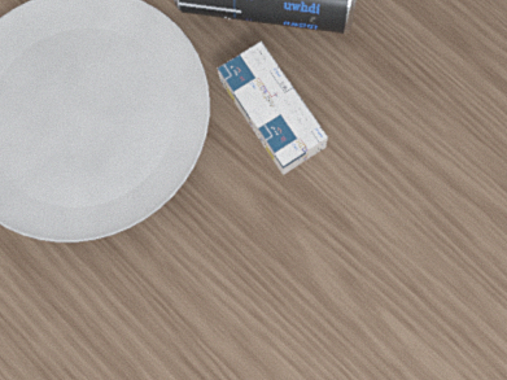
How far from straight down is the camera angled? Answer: 11°.
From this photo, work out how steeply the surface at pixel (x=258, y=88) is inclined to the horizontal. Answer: 0°.
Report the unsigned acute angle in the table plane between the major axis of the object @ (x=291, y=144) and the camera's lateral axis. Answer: 57°.
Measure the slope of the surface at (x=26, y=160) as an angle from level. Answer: 0°.
